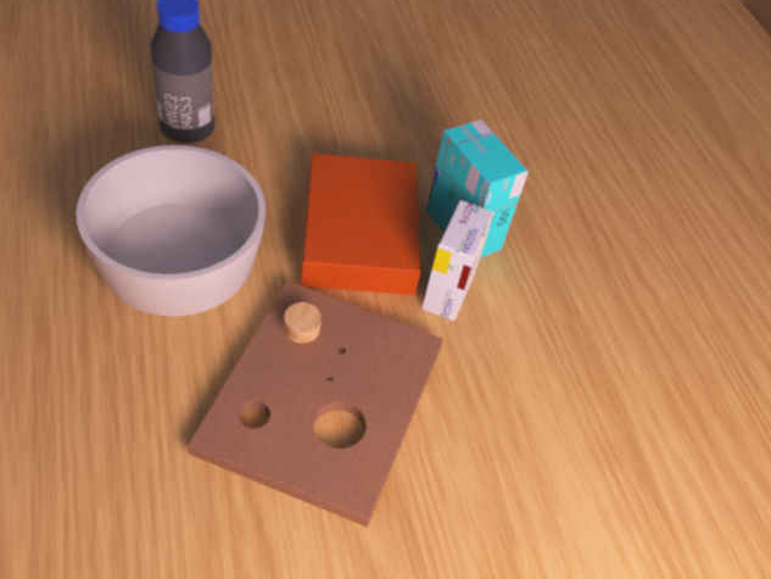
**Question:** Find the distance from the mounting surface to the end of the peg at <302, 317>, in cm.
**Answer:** 1.2

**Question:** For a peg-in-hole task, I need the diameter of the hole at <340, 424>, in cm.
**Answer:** 3.4

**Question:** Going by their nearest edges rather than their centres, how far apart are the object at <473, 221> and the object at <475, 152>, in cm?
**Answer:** 1.0

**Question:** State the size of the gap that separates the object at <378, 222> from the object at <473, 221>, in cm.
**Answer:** 0.9

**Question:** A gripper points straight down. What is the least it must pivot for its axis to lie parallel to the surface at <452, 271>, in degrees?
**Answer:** 0

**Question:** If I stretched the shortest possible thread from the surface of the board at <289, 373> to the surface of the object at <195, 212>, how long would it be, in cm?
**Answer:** 2.6

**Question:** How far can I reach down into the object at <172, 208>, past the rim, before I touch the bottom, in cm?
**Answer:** 4.7

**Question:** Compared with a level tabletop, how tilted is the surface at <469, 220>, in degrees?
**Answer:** 0

